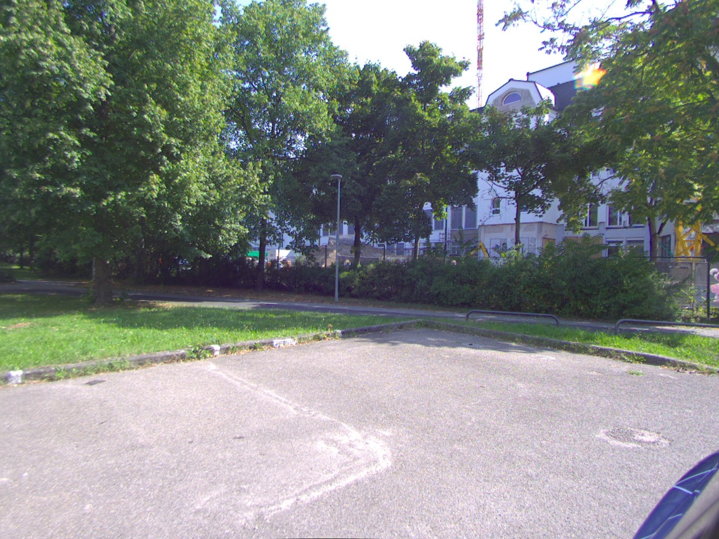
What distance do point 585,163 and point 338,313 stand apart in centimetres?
967

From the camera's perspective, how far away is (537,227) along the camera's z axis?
45.6 meters

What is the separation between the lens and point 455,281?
1562 centimetres

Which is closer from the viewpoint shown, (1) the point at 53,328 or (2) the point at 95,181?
(1) the point at 53,328

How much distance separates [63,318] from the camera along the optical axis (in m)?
9.29

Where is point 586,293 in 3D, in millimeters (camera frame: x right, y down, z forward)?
(6725, 699, 13775)

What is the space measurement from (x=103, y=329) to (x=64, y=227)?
6.00 m

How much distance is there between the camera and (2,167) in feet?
34.6

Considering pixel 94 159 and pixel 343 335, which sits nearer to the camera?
pixel 343 335

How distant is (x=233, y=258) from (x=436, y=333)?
15.4 m

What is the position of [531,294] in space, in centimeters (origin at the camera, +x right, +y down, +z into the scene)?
(521, 73, 1400)

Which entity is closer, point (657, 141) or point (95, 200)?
point (95, 200)

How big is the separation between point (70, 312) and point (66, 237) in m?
1.81

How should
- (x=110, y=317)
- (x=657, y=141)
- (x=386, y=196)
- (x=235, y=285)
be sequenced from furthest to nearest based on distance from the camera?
(x=235, y=285), (x=386, y=196), (x=657, y=141), (x=110, y=317)

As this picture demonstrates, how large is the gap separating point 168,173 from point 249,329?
479 cm

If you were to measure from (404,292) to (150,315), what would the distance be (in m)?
9.39

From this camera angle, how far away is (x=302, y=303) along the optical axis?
48.7 feet

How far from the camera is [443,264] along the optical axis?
1593cm

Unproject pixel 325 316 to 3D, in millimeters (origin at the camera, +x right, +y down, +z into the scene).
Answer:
(-841, 1094, 10812)

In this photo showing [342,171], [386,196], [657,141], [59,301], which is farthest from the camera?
[342,171]

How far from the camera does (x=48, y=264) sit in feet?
94.6

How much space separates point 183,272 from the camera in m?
25.8

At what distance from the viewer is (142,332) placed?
7.88 m
